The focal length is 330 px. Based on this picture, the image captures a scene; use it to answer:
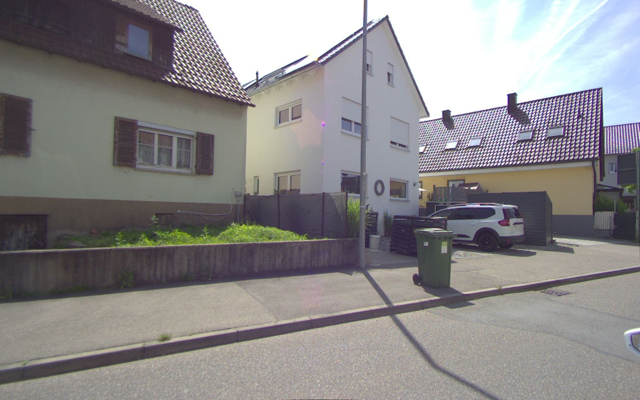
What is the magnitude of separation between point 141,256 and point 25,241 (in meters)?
4.04

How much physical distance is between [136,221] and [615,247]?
16.2 meters

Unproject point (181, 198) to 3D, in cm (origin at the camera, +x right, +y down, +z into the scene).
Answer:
(-447, -13, 1041)

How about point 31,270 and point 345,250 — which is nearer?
point 31,270

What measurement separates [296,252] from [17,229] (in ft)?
21.4

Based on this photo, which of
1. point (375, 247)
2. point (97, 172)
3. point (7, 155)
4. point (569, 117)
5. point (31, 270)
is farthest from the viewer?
point (569, 117)

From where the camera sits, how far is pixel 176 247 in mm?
6346

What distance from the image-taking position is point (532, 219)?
13.0 m

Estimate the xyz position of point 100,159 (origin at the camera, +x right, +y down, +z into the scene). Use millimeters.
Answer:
(-6009, -1105, 8891)

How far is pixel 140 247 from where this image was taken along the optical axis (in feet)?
22.4

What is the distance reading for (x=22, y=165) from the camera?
776 centimetres

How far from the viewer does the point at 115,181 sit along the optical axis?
9133 mm

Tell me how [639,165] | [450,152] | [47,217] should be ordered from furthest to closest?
1. [450,152]
2. [639,165]
3. [47,217]

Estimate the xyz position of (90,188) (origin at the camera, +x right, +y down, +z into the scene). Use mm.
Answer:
(-6170, -345, 8734)

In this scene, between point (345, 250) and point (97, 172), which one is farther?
point (97, 172)

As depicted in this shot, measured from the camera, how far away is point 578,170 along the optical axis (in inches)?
686

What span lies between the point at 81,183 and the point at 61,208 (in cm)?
74

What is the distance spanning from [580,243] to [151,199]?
15581 mm

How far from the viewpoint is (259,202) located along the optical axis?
11.2 meters

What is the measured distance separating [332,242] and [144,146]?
6.59 m

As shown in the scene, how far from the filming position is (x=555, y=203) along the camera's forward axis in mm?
18061

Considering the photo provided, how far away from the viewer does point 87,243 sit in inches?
280

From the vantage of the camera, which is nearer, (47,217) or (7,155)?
(7,155)
